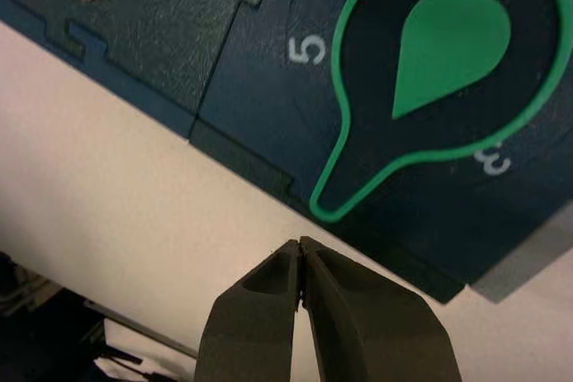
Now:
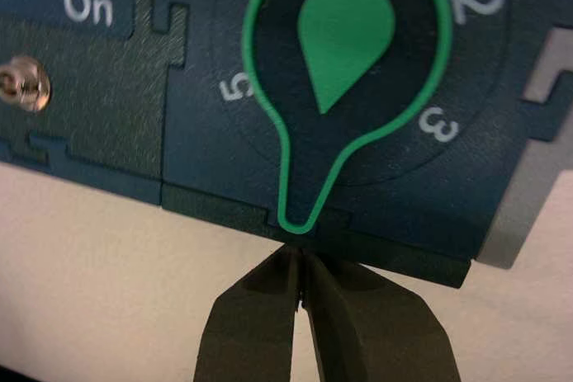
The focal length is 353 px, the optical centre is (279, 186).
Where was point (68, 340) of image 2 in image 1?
[137, 269]
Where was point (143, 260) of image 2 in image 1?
[227, 188]
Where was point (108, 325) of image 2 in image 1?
[181, 256]
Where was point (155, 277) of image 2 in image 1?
[239, 208]
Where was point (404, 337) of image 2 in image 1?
on the gripper
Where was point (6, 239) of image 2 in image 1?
[81, 160]
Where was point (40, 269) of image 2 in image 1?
[115, 193]
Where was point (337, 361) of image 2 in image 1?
on the gripper
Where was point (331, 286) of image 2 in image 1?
on the gripper
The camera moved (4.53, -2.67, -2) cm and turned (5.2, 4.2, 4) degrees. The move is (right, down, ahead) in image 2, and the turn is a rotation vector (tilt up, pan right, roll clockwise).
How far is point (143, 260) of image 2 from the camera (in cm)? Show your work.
Same point in image 1: (227, 188)
Lens distortion: small
Without the rotation = (227, 188) rotated by (-5.2, -4.2, -4) degrees = (201, 225)
Shift in x = 201 − 143 = 58 px
Pixels from centre = 201 − 279 = -78 px
Depth = (focal length × move right − pixels from centre × move ahead) / shift = (353 × 4.53 − (-78) × (-2)) / 58 = (1599.09 − 156) / 58 = 1443.09 / 58 = 24.9 cm
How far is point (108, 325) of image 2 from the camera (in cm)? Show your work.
Same point in image 1: (181, 256)
Lens distortion: small
Without the rotation = (181, 256) rotated by (-5.2, -4.2, -4) degrees = (156, 300)
Shift in x = 156 − 108 = 48 px
Pixels from centre = 156 − 279 = -123 px
Depth = (focal length × move right − pixels from centre × move ahead) / shift = (353 × 4.53 − (-123) × (-2)) / 48 = (1599.09 − 246) / 48 = 1353.09 / 48 = 28.2 cm
